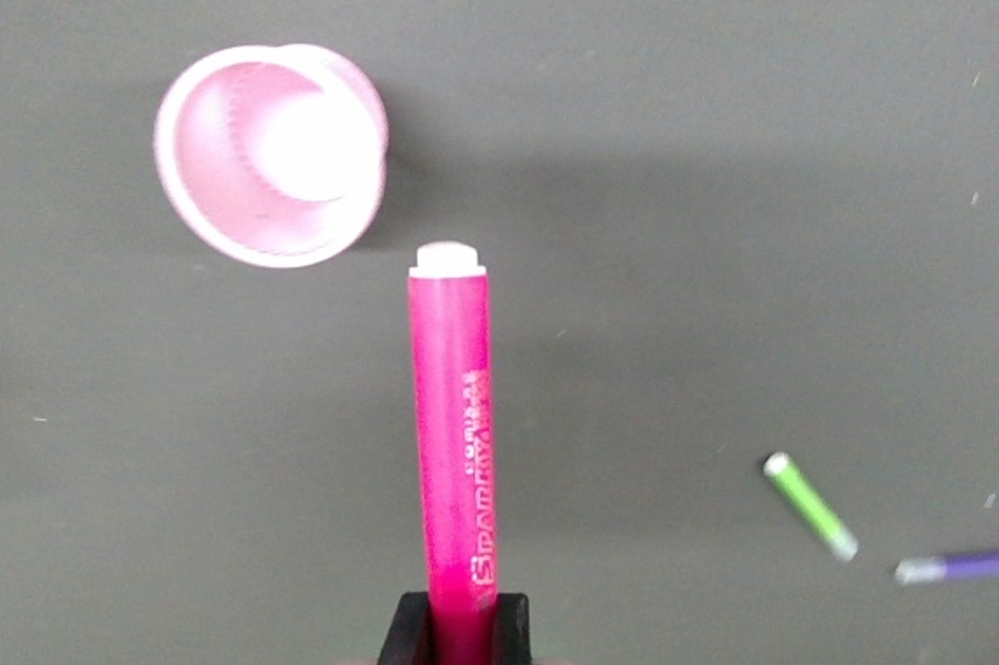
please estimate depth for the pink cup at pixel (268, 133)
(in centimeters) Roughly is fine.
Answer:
Roughly 36 centimeters from the viewpoint.
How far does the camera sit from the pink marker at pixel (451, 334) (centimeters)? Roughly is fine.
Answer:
It's roughly 13 centimeters from the lens.
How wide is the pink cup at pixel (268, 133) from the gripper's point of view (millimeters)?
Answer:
Close to 93 millimeters.
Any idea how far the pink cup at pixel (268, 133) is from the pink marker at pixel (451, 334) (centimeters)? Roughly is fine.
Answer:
Estimated: 30 centimeters.
